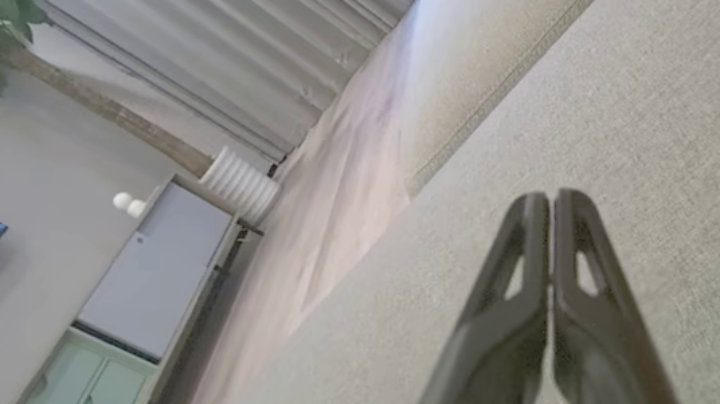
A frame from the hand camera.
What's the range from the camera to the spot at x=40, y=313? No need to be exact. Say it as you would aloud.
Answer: two hundred ninety-two centimetres
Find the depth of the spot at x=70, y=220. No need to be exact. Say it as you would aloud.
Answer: three hundred twenty-eight centimetres
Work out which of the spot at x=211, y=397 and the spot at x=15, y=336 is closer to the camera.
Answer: the spot at x=211, y=397
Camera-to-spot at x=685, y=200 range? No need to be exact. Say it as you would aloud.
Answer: twenty-one centimetres
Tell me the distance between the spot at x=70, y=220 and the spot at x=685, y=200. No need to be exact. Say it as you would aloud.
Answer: three hundred thirty-five centimetres
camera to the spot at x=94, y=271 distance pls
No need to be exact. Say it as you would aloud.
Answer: three hundred seventeen centimetres
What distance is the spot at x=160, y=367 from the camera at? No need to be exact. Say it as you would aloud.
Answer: two hundred sixty-two centimetres
